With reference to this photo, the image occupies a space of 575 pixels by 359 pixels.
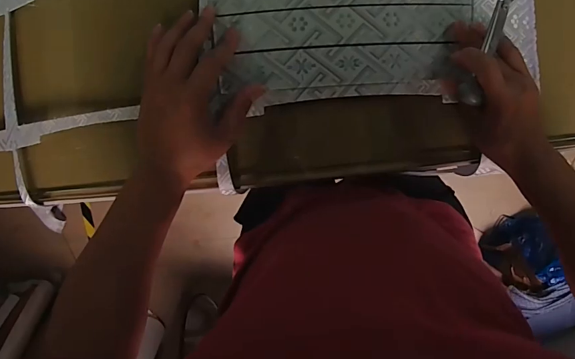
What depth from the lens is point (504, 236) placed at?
128.2 centimetres

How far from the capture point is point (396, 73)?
0.380 m

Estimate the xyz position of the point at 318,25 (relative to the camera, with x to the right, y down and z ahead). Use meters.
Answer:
(0.026, -0.148, 0.376)

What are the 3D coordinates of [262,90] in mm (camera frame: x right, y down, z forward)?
(-25, -85, 392)

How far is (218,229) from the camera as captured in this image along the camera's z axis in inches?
58.64

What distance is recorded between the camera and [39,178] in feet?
1.497

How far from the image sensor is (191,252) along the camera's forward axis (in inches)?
54.81

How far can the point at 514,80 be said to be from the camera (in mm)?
317

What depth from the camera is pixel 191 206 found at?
1.476 meters

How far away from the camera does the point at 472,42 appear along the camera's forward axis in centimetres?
35.9

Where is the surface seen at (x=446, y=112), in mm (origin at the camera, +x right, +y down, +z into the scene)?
(160, -68, 391)

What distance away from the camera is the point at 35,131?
0.418 meters
